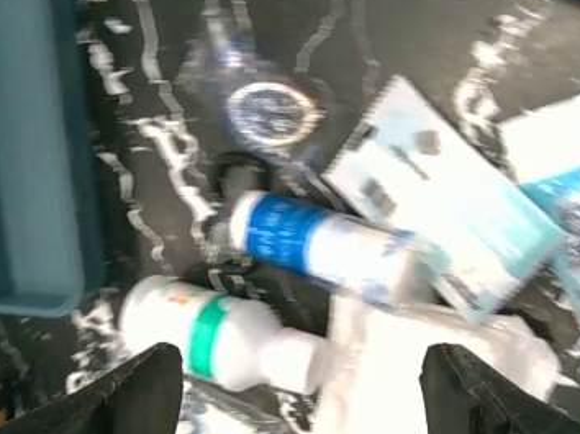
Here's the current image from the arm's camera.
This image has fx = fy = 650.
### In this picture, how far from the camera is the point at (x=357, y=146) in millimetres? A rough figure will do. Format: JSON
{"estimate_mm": 301}

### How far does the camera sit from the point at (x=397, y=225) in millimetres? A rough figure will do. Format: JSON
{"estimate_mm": 293}

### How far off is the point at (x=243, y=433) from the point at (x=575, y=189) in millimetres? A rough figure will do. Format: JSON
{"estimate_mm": 215}

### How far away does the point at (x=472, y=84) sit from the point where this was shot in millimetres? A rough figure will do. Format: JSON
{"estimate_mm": 279}

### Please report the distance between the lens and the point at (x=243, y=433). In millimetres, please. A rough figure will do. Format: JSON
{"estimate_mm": 349}

